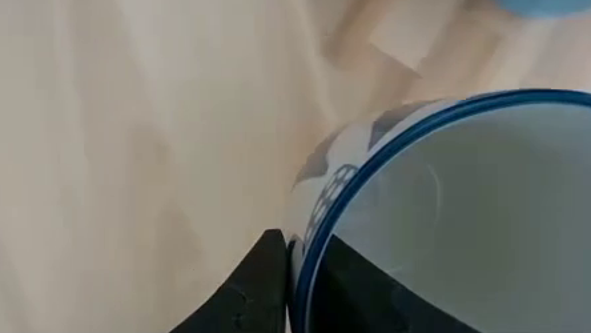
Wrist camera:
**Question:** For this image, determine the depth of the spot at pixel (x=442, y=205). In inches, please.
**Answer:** around 5.4 inches

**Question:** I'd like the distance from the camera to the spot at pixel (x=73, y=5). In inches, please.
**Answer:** around 8.1 inches

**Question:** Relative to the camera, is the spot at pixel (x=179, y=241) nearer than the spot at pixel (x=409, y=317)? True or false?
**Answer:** false

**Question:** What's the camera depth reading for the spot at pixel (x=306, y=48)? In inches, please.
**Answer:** around 9.2 inches

